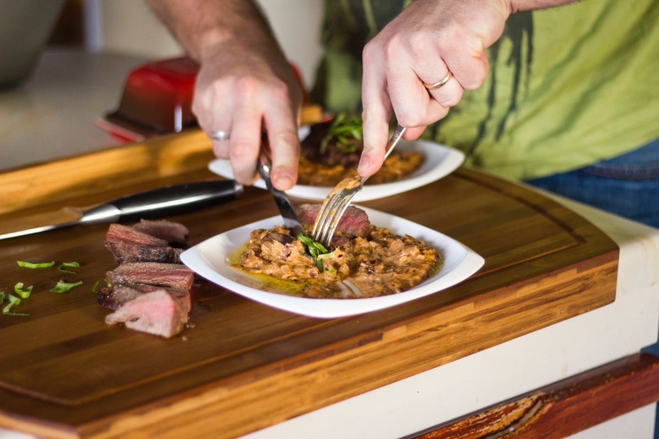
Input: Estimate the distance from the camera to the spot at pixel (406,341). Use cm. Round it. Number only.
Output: 72
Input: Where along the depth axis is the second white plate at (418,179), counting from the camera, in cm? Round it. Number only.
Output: 93
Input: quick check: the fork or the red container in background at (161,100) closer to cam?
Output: fork
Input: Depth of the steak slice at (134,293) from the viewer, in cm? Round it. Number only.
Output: 74
